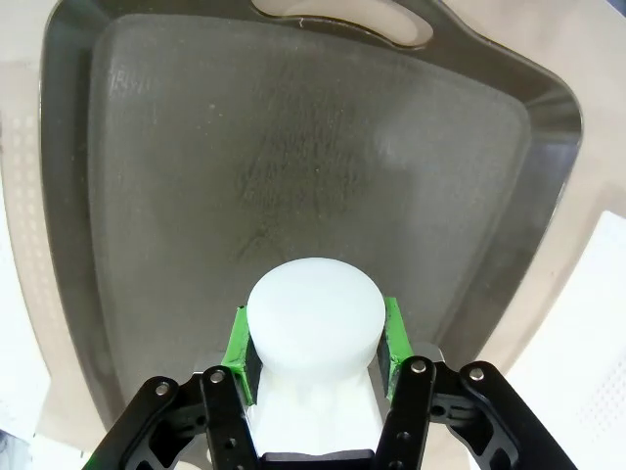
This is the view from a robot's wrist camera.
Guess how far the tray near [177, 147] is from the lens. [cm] 17.4cm or so.
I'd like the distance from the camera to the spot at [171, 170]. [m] 0.181m or so.
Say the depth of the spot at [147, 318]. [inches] I'd say 9.1in.
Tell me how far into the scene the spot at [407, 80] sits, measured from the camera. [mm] 163mm, roughly.
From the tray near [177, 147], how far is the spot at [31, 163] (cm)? Close to 10.9cm.
